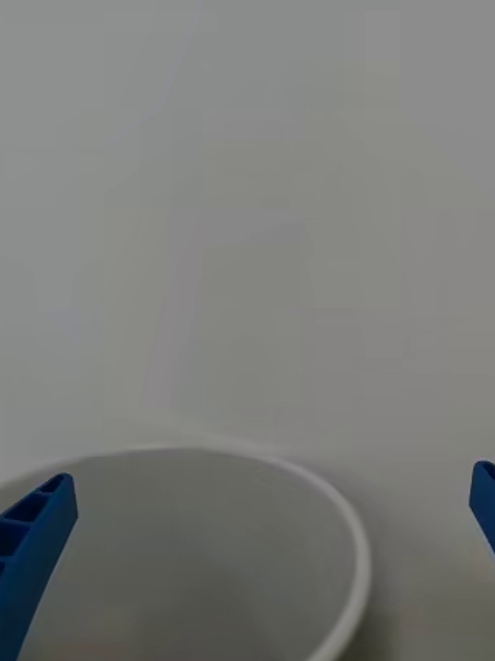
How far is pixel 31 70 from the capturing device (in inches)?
13.49

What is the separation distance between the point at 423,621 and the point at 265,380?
0.490ft

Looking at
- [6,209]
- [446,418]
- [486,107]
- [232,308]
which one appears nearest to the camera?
[486,107]

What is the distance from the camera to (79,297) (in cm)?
36.7

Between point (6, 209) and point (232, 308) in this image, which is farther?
point (6, 209)

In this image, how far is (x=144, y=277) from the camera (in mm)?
343

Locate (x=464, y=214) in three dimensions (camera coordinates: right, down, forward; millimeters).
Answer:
(92, -49, 250)

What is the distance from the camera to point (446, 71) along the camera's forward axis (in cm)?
24.0

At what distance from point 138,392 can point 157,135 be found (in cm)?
14.8

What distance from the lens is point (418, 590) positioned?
310mm

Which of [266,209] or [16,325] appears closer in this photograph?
[266,209]

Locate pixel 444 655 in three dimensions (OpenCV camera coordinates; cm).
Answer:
(10.2, 16.8, 31.3)

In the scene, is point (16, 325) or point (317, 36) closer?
point (317, 36)

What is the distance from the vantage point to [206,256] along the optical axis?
0.32 metres

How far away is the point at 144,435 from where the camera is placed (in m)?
0.37

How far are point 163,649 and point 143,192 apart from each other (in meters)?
0.26

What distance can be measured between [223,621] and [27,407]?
183mm

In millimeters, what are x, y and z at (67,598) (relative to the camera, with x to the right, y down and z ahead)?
(-100, 148, 344)

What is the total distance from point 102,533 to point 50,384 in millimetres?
100

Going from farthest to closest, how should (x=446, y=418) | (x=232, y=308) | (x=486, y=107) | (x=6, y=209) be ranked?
1. (x=6, y=209)
2. (x=232, y=308)
3. (x=446, y=418)
4. (x=486, y=107)

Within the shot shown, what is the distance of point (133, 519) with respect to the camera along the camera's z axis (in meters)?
0.35

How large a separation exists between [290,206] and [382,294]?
6.1 cm

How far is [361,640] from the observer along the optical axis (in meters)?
0.34
